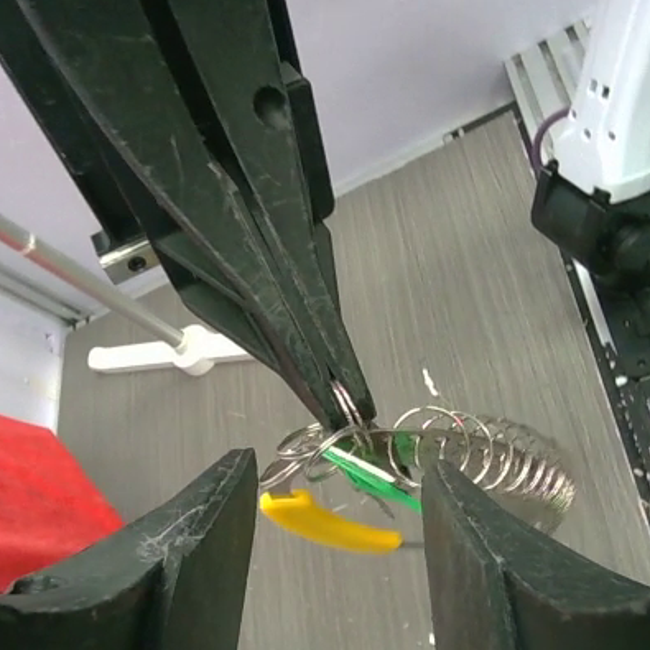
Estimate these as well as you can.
Q1. how much distance between gripper fingers and the green tag
A1. 0.7 inches.

